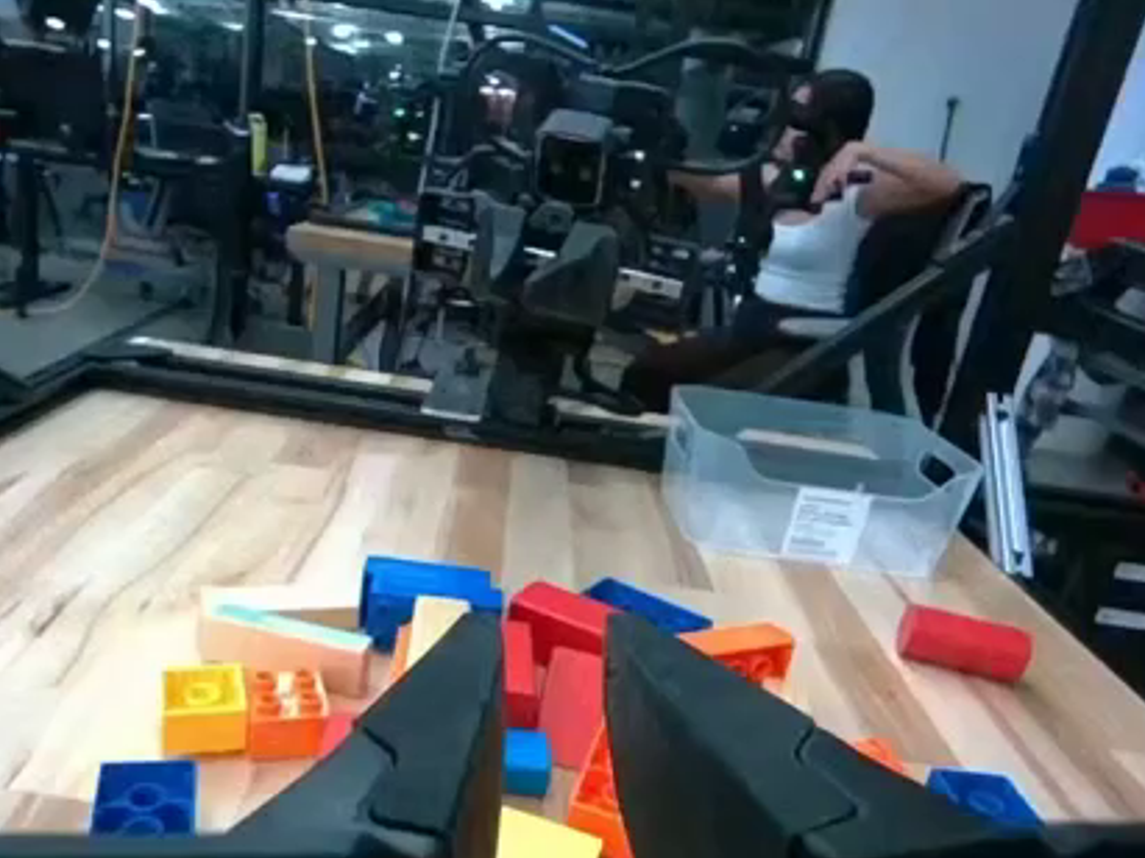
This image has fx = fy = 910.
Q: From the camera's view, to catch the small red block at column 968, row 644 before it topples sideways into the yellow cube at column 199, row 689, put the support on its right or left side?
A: Left.
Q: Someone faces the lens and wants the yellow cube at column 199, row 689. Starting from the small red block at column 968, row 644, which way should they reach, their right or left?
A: Right.
